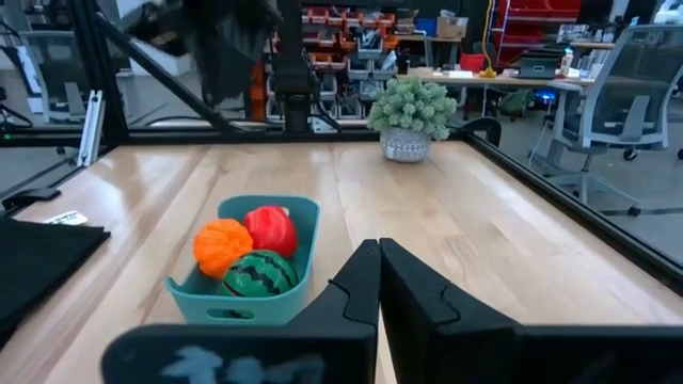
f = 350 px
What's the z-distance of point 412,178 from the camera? 22.1 in, roughly.
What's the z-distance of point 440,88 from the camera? 22.6 in, roughly.
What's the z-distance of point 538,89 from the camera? 82.9 in, roughly.
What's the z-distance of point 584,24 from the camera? 136.7 in, roughly.
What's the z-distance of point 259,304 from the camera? 9.0 in, roughly.
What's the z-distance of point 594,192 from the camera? 92.2 in, roughly.
